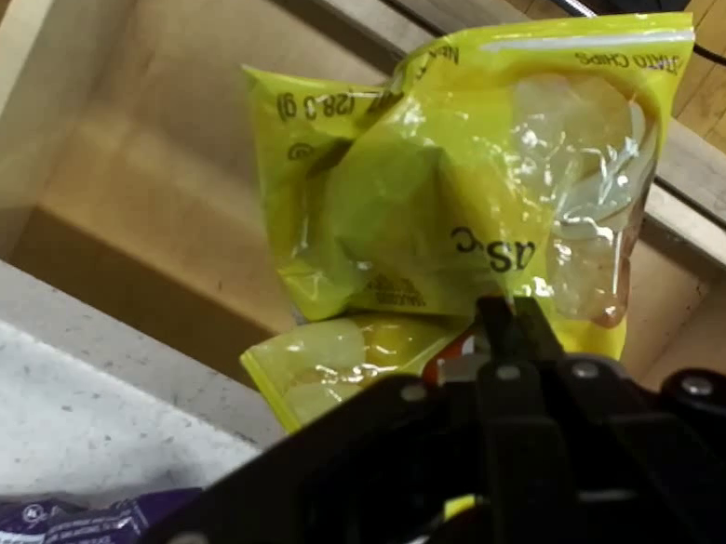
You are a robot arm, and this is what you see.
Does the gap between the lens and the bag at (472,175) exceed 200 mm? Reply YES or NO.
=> NO
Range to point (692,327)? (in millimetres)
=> 388 mm or so.
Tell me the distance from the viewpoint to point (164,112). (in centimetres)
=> Maybe 36.7 cm.
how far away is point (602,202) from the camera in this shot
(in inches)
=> Point (602,202) sits about 6.5 in away.
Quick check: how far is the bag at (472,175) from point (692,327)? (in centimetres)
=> They're about 29.0 cm apart.
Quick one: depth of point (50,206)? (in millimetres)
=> Roughly 376 mm from the viewpoint.
